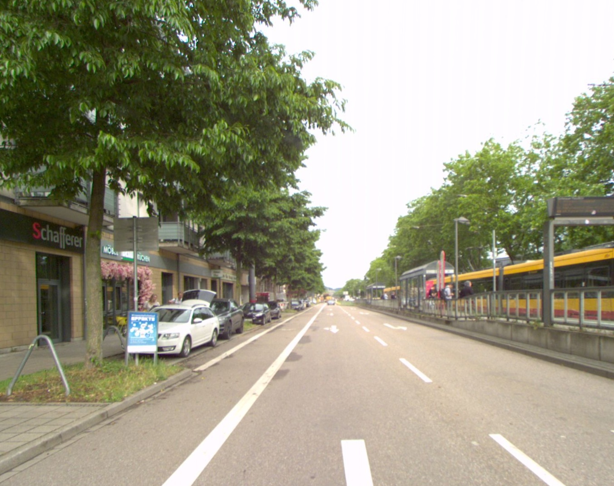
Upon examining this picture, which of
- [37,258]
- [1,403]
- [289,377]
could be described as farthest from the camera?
[37,258]

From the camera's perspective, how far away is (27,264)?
12.8 metres

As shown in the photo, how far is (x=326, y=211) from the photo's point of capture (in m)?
24.2

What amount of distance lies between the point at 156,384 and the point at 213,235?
16.1 meters

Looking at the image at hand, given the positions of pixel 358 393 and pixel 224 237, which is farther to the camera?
pixel 224 237

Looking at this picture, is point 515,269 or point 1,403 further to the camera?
point 515,269

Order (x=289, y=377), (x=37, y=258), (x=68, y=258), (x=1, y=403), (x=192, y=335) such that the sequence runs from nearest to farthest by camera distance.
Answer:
(x=1, y=403), (x=289, y=377), (x=192, y=335), (x=37, y=258), (x=68, y=258)

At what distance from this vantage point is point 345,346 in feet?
45.1

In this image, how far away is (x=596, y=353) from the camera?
300 inches

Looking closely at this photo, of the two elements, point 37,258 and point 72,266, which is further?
point 72,266

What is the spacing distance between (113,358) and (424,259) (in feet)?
200

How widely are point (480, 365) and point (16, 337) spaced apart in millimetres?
12621

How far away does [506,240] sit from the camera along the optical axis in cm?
4118

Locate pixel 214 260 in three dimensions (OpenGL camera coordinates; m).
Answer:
(-6.78, -1.42, -31.50)

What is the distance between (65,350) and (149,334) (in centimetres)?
606

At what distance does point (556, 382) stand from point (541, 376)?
575 millimetres

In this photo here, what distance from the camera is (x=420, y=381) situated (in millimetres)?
7673

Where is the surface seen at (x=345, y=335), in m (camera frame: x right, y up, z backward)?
(1.76, -4.11, -17.83)

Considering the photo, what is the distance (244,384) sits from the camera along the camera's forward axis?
27.3ft

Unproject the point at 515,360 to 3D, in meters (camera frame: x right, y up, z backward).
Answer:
(5.09, -2.85, -9.50)

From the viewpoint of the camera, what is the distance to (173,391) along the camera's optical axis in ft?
25.9

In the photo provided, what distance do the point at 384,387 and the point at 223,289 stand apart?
28.5 metres

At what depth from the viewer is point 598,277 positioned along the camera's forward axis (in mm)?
16761
